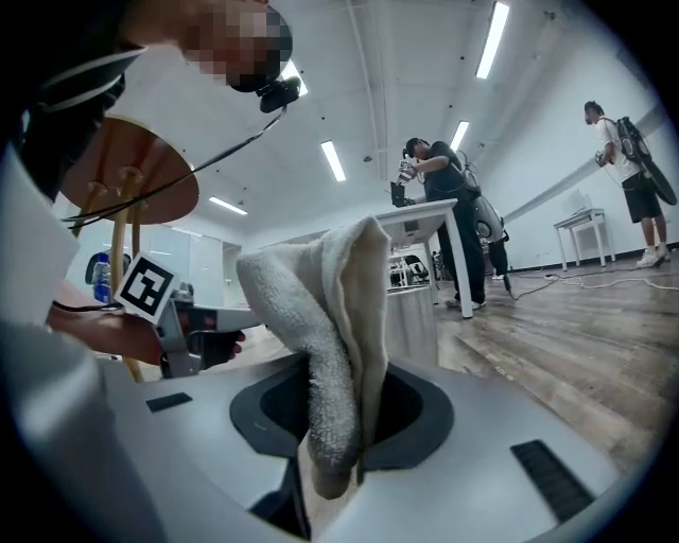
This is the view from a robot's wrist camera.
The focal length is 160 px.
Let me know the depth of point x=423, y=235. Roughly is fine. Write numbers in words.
One hundred thirty-four centimetres.
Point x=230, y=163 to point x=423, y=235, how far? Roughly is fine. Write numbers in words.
Four hundred sixty-seven centimetres.
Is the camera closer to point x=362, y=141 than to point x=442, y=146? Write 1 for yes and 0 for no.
0
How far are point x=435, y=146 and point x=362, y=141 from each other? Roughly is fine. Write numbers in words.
Two hundred eighty-two centimetres.
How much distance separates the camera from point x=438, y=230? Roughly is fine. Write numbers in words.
One hundred twenty-three centimetres.
